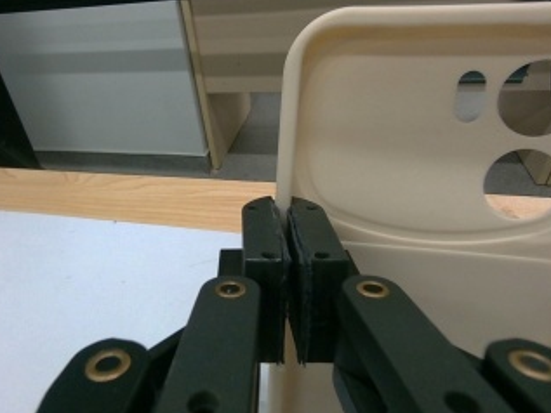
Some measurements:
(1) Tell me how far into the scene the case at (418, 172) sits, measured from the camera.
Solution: 13.1 cm
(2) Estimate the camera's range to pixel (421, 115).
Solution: 12.4 cm
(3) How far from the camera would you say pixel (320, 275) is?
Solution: 7.7 cm
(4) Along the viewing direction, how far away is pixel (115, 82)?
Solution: 134.6 cm
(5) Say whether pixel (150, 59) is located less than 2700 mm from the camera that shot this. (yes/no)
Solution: yes
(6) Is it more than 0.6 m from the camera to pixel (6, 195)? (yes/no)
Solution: no
